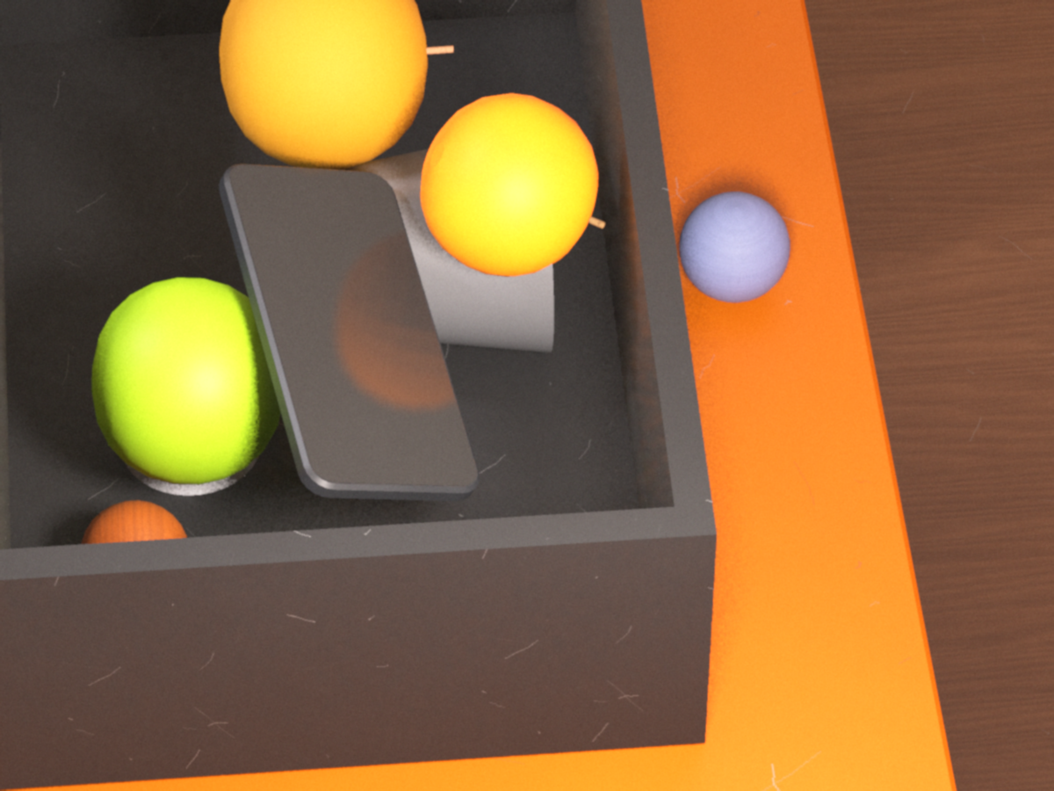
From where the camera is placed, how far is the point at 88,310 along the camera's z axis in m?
1.911

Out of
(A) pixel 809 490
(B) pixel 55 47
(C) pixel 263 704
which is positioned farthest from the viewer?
(B) pixel 55 47

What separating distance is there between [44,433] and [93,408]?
2.2cm

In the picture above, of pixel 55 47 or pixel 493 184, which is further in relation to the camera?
pixel 55 47

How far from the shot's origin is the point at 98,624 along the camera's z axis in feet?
5.578

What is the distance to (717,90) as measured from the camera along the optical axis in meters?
1.994

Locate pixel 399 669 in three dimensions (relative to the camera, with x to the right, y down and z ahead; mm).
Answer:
(-45, 96, 1734)

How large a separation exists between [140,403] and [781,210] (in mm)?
304

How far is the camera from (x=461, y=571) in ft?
5.562

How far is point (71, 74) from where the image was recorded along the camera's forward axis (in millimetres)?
1992

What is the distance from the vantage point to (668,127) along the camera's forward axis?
6.499 ft

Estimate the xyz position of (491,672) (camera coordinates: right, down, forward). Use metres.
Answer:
(-0.012, 0.097, 1.740)

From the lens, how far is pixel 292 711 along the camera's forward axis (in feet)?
5.734

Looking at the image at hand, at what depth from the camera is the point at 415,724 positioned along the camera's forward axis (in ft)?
5.774

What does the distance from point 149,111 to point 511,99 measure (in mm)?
236

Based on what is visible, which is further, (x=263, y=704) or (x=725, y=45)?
(x=725, y=45)

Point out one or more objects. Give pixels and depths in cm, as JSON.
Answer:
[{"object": "ball", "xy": [734, 247], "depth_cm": 189.0}]

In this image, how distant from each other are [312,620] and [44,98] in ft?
1.172
